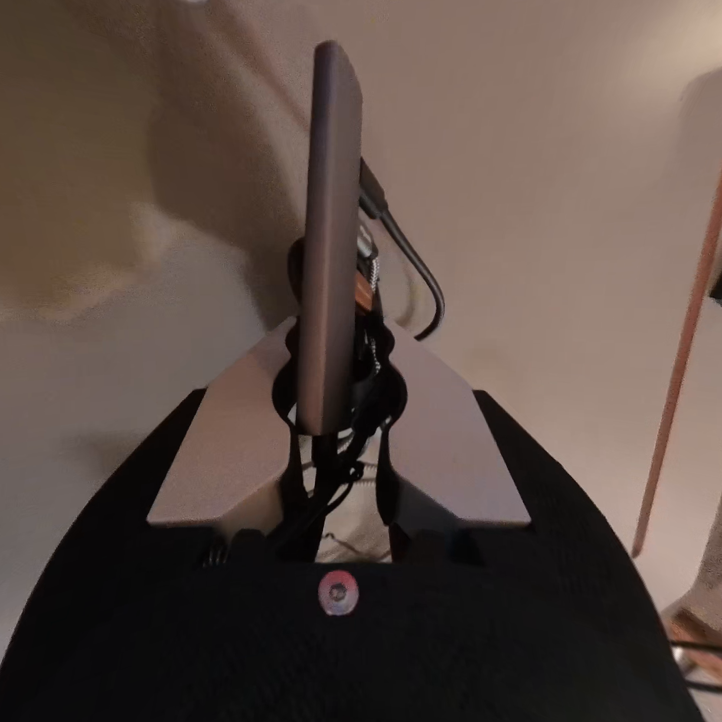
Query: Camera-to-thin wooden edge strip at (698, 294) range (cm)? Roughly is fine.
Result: 33
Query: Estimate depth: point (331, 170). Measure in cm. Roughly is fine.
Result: 9
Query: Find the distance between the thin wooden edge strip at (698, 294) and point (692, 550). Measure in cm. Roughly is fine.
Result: 39
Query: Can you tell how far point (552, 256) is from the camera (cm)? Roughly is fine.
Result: 24
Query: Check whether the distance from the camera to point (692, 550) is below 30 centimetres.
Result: no
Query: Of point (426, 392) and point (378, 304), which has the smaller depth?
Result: point (426, 392)
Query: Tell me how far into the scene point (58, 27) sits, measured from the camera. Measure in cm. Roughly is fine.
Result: 11
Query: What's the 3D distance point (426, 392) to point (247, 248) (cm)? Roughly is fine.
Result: 11
